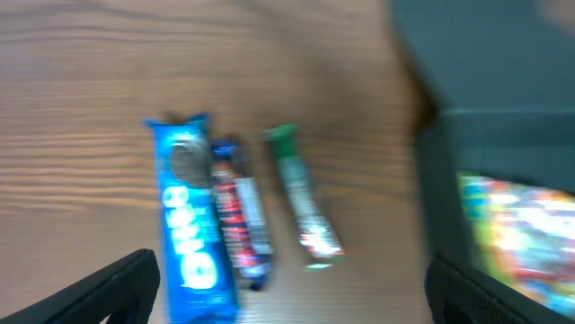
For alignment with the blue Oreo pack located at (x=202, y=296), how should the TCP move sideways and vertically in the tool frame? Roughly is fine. 3 inches left; 5 inches down.
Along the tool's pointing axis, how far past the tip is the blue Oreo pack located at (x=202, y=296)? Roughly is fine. 4 inches.
